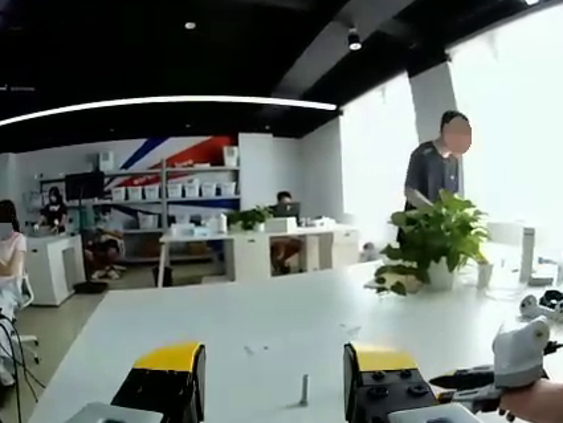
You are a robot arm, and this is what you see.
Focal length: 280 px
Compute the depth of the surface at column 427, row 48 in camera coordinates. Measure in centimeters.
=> 245.4 centimeters
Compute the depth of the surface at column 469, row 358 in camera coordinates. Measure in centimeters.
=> 41.8 centimeters
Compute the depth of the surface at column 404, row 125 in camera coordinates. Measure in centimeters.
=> 301.7 centimeters
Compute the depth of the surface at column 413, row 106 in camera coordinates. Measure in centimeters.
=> 279.9 centimeters
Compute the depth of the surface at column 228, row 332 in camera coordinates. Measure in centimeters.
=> 65.3 centimeters
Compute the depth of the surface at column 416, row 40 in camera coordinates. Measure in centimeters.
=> 254.1 centimeters
